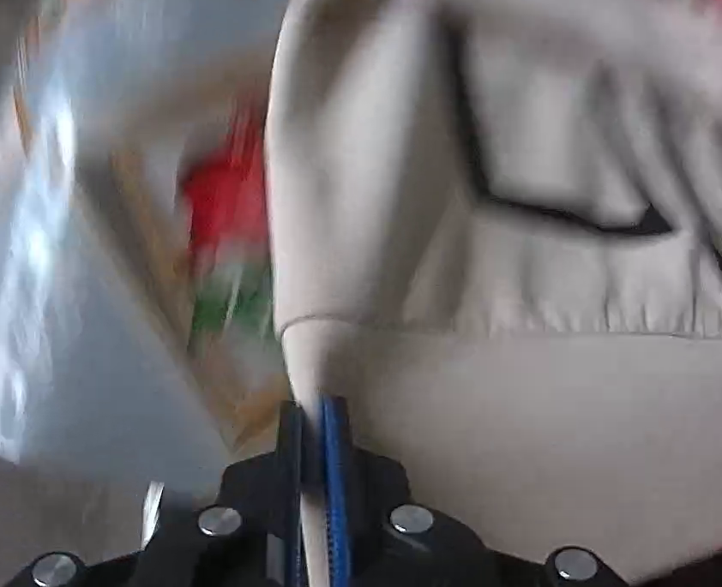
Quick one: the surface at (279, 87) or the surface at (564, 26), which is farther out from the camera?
the surface at (564, 26)
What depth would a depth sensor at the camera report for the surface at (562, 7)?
0.289 m
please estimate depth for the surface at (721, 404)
0.205 m
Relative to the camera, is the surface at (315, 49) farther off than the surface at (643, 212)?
nope
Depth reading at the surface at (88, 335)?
0.155 m
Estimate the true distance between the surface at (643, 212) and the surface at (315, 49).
0.176 m
